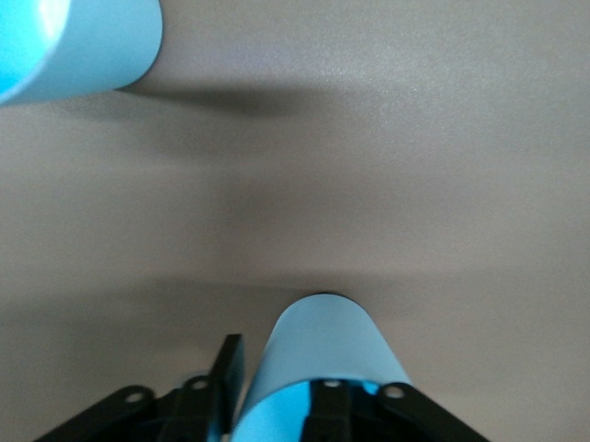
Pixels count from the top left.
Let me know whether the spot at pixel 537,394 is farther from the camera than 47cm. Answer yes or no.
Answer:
no
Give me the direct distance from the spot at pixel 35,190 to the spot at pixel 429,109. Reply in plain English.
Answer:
Roughly 20.7cm in a straight line.
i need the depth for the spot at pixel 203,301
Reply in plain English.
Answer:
Around 20.5cm.
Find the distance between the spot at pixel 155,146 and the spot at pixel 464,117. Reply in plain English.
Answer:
That's roughly 15.3cm.
